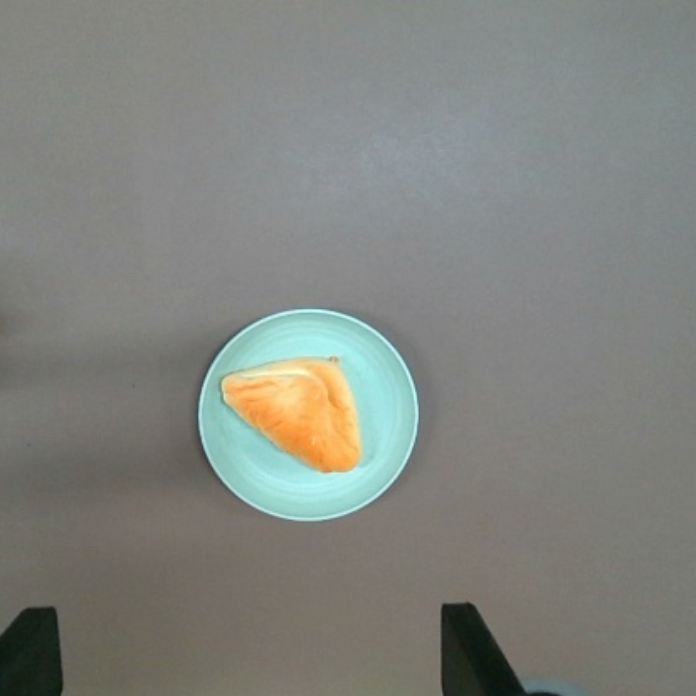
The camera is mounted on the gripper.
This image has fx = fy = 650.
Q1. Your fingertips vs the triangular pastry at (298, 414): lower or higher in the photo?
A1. The fingertips are lower in the photo.

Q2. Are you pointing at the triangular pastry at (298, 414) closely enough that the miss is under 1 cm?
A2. No

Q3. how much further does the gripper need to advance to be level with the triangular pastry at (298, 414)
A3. About 41 cm along the axis.

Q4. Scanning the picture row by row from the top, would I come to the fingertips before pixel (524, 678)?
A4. Yes.

